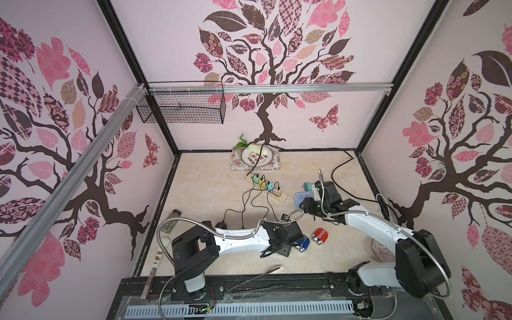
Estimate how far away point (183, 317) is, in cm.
70.0
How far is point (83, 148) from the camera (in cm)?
61.5
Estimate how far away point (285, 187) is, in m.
1.06
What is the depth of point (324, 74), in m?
0.92
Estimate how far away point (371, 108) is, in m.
1.09
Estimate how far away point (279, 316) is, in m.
0.70
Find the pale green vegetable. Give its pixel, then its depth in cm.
(254, 148), 118.3 cm
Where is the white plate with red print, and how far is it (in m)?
(266, 157), 1.184 m
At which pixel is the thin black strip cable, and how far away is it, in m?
(265, 144), 1.237 m
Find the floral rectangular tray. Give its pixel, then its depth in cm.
(236, 163), 115.9 cm
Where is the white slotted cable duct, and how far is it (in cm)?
(320, 306), 71.9 cm
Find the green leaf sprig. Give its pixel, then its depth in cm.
(243, 143), 120.8 cm
